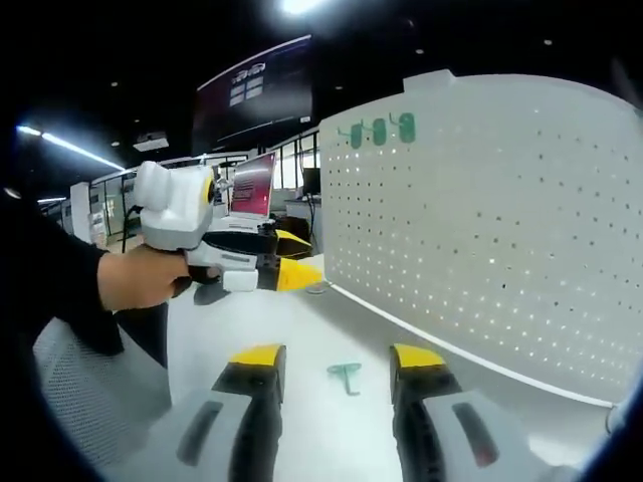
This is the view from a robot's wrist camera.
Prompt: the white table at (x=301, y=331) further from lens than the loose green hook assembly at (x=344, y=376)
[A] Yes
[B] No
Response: [A]

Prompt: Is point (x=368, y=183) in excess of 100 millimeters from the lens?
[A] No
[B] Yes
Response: [B]

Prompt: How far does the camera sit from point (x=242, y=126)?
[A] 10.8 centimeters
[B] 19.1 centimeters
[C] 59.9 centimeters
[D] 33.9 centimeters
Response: [C]

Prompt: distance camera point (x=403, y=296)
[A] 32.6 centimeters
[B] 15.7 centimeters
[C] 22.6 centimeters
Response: [A]

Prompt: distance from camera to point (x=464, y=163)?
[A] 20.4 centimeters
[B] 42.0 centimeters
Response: [A]

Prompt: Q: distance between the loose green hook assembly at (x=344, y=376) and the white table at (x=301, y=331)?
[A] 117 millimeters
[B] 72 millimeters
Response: [A]

